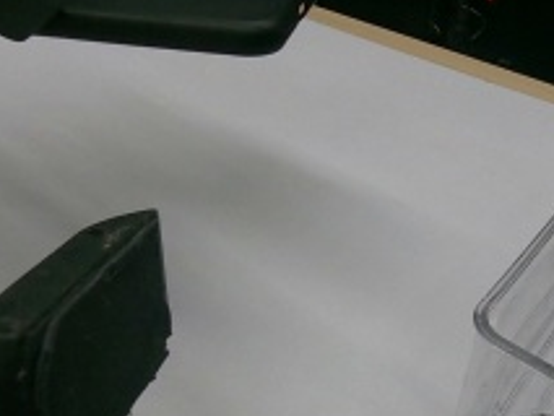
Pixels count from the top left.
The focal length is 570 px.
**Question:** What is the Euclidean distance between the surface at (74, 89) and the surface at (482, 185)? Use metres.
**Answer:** 0.298

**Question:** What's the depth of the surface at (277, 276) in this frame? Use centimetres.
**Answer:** 26.8

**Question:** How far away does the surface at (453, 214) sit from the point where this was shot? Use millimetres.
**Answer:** 308

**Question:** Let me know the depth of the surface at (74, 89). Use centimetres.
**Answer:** 43.3

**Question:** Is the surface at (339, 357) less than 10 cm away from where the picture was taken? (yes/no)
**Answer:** no

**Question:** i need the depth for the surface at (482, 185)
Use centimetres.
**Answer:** 33.2

